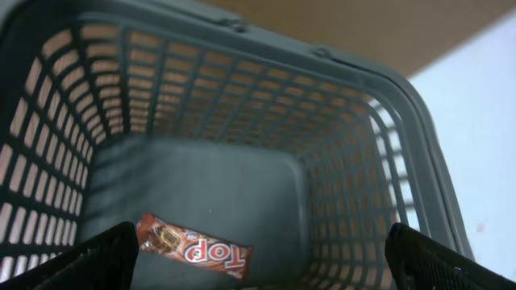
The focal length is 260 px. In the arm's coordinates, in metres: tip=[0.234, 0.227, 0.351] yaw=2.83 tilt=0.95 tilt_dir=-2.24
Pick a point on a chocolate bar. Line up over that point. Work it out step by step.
Chocolate bar: pixel (167, 240)
Where the gripper would land: (156, 251)
Gap right in the picture: about 0.012 m
Gap up in the picture: about 0.015 m
Picture right, in the arm's axes = (cos(yaw), sin(yaw)) = (cos(2.83), sin(2.83)) = (-0.952, 0.307)
Picture up, in the arm's axes = (-sin(yaw), cos(yaw)) = (-0.307, -0.952)
Move = gap right * picture right + gap up * picture up = 0.012 * (-0.952, 0.307) + 0.015 * (-0.307, -0.952) = (-0.016, -0.011) m
Goal = tip + move = (0.234, 0.227) + (-0.016, -0.011) = (0.218, 0.216) m
Length of the move = sqrt((-0.016)^2 + (-0.011)^2) = 0.019 m
Lined up already (within 0.02 m)? 0.019 < 0.02, so yes
